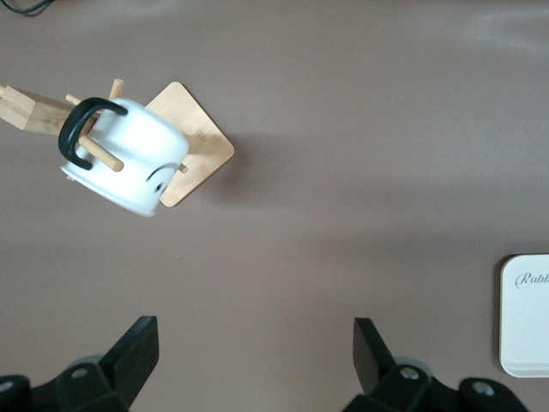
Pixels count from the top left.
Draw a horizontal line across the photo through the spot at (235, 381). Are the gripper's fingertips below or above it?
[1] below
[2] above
[2]
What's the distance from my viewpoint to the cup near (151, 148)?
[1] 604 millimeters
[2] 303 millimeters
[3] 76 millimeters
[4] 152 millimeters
[2]
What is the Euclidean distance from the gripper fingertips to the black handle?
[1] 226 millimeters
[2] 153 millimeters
[1]
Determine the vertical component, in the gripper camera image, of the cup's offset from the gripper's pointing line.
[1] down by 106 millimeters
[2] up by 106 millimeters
[2]
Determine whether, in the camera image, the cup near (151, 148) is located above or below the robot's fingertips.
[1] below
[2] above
[2]
